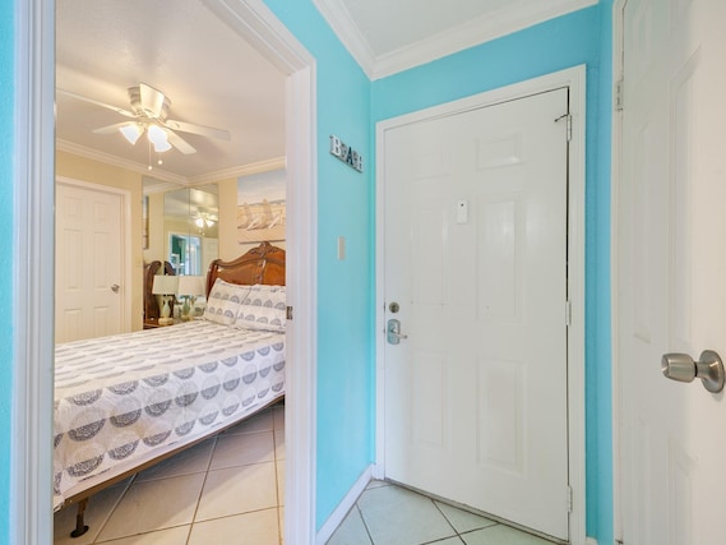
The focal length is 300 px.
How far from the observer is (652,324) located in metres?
0.86

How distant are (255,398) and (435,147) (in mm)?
2046

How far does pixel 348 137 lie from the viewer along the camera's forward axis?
5.09 ft

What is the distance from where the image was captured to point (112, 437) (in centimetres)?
136

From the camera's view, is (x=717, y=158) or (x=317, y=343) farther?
(x=317, y=343)

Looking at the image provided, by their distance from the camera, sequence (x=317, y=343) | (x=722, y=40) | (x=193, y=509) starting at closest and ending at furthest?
1. (x=722, y=40)
2. (x=317, y=343)
3. (x=193, y=509)

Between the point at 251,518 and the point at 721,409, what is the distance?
183cm

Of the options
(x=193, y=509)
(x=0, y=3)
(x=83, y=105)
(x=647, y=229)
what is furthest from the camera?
(x=83, y=105)

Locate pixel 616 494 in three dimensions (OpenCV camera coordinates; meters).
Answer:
(0.86, 0.76, 1.06)

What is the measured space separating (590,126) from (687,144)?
0.74 metres

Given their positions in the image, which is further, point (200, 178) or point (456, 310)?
point (200, 178)

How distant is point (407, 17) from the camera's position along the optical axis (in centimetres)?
145

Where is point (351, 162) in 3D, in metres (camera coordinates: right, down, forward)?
(-0.07, -0.57, 1.54)

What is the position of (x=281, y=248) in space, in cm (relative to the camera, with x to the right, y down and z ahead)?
(-93, -27, 328)

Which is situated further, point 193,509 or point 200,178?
point 200,178

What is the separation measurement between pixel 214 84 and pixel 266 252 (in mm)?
1676

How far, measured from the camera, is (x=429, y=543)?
1327 mm

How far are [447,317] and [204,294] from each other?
3249mm

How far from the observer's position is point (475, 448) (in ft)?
4.92

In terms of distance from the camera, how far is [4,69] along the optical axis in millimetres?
466

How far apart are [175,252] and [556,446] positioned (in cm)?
422

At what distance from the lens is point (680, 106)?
0.72 m

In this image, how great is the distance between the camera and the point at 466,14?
1444mm
